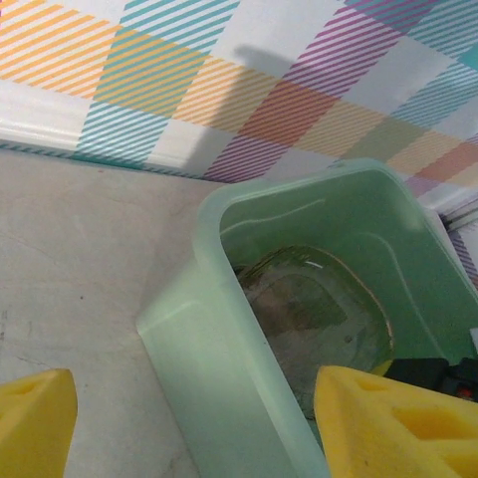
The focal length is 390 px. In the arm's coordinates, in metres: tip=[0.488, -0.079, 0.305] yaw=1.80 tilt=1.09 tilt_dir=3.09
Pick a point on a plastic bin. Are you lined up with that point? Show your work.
Plastic bin: pixel (244, 427)
Going straight down, the gripper lands at: (28, 455)
Gap right in the image ≈ 0.112 m
Gap up in the image ≈ 0.011 m
Image right, in the arm's axes = (cos(yaw), sin(yaw)) = (cos(1.80), sin(1.80)) = (-0.227, 0.974)
Image up, in the arm's axes = (-sin(yaw), cos(yaw)) = (-0.974, -0.227)
Move = gap right × image right + gap up × image up = 0.112 × (-0.227, 0.974) + 0.011 × (-0.974, -0.227) = (-0.036, 0.107) m
New position = tip + move = (0.488, -0.079) + (-0.036, 0.107) = (0.452, 0.028) m
Length of the move = √((-0.036)² + 0.107²) = 0.113 m
Lined up (within 0.02 m)? 0.113 ≥ 0.02, so no
